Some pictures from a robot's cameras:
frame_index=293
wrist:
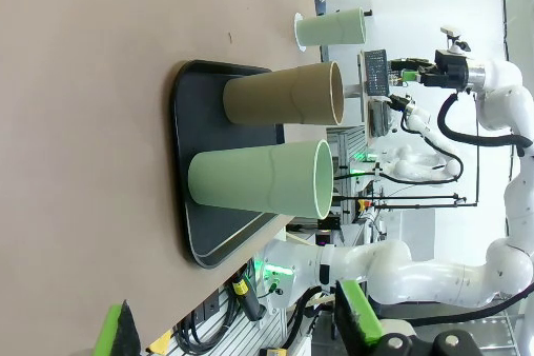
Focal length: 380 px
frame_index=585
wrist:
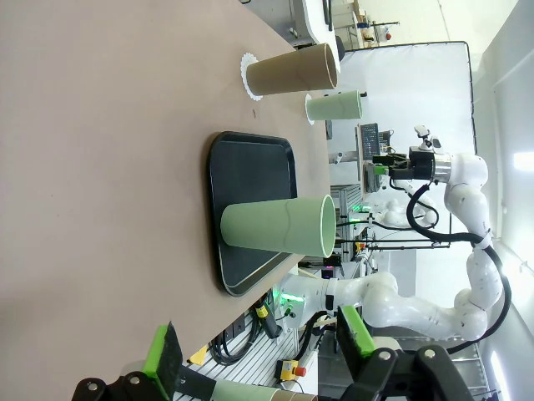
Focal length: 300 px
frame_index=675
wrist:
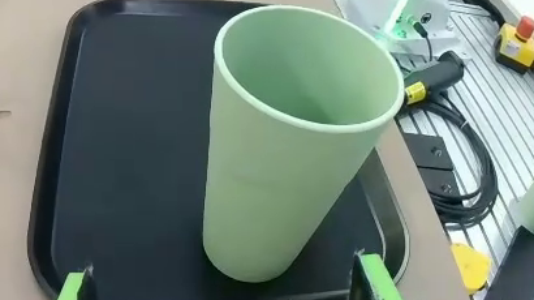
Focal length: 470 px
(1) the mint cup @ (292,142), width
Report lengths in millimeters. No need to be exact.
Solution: 76 mm
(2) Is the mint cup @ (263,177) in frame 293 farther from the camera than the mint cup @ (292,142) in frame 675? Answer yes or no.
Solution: yes
